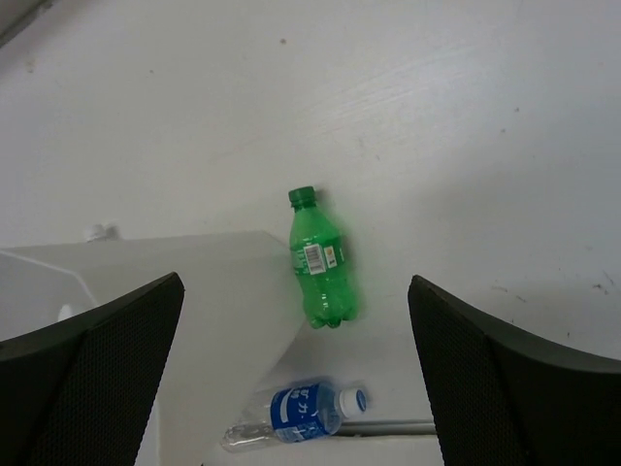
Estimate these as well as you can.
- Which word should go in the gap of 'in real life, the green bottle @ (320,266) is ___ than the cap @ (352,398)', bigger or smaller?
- bigger
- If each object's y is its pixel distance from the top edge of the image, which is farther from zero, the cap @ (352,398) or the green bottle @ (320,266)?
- the cap
